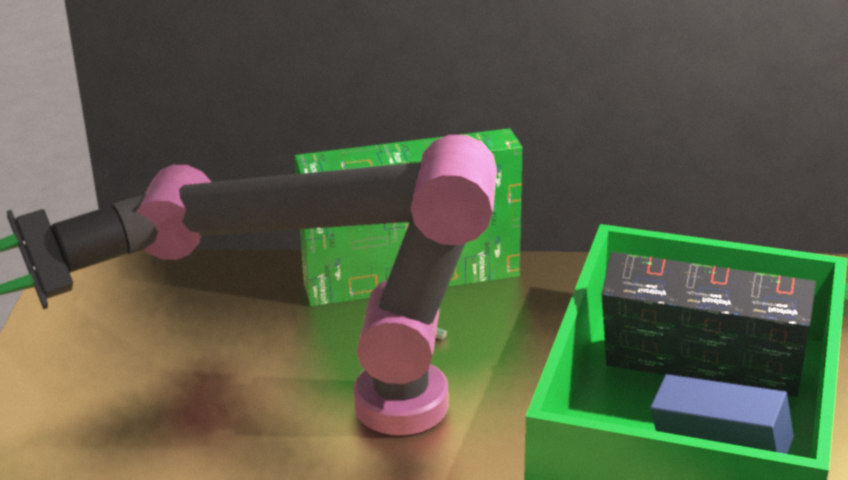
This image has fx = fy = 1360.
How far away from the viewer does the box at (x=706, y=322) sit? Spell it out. five feet
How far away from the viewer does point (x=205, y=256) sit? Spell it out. six feet
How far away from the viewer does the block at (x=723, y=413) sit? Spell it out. five feet
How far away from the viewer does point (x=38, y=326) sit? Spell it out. six feet
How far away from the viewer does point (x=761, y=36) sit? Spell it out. seven feet
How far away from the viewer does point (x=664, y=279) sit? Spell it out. five feet
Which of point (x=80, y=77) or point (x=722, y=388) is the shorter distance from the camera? point (x=722, y=388)
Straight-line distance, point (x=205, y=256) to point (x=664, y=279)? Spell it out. two feet
